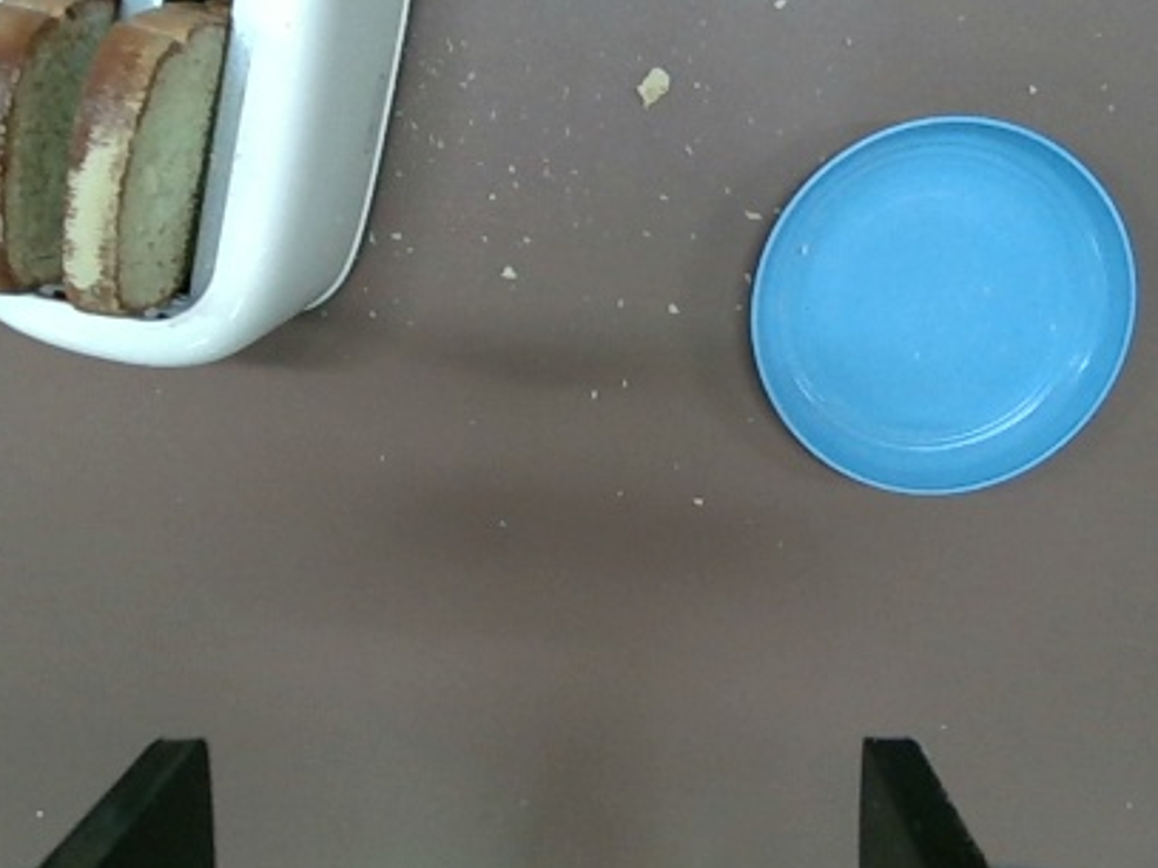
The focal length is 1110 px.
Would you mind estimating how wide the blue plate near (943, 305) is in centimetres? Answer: 20 centimeters
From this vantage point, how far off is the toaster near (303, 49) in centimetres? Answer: 41 centimeters
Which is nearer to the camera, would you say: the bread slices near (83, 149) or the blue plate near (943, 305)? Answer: the bread slices
